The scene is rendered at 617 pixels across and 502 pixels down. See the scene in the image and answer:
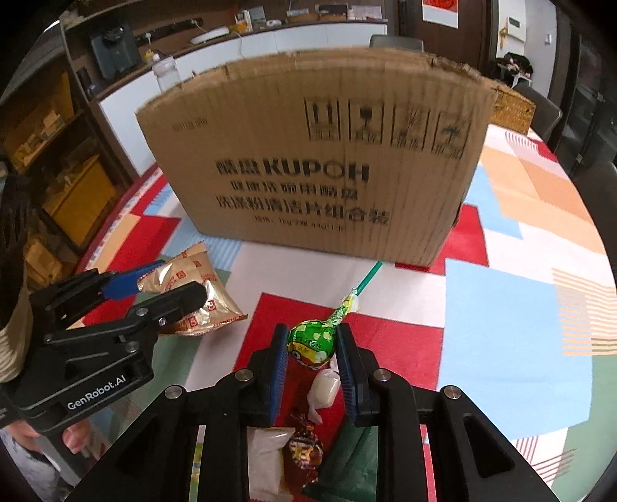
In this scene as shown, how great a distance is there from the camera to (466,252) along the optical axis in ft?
0.625

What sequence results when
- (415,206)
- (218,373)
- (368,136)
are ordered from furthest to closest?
(218,373) → (415,206) → (368,136)

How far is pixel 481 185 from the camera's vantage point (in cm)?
23.7

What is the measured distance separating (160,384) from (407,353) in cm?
20.5

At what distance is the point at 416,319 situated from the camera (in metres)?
0.166

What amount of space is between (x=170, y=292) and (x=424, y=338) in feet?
0.573

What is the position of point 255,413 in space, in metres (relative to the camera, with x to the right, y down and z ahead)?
(-0.017, 0.044, 0.060)

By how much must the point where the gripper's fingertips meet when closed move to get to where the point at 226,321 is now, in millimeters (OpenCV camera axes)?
(-60, 1, 23)

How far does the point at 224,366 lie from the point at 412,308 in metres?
0.153

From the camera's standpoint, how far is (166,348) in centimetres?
17.6

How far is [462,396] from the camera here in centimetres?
5.8

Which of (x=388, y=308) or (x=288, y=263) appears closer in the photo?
(x=388, y=308)

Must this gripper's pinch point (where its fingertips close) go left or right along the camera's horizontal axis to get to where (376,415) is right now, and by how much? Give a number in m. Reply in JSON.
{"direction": "right", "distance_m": 0.019}

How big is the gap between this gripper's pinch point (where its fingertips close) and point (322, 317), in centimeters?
4.9

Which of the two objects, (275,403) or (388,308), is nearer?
(275,403)

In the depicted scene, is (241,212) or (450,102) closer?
(450,102)

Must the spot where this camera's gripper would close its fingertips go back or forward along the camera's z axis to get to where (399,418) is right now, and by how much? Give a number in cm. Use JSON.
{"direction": "back", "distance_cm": 7.6}

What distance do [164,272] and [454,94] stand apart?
7.50 inches

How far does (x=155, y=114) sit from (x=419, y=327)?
244 millimetres

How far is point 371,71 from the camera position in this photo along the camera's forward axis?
74 millimetres

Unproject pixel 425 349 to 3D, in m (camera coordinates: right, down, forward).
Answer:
(0.084, 0.061, 0.153)

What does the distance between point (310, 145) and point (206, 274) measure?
106 millimetres

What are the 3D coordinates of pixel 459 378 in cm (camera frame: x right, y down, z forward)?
(10.8, 8.2, 13.6)

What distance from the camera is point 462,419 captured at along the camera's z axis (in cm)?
5.1

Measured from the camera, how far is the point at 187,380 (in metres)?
0.160

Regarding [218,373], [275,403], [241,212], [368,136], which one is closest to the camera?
[275,403]

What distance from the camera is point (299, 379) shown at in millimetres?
155
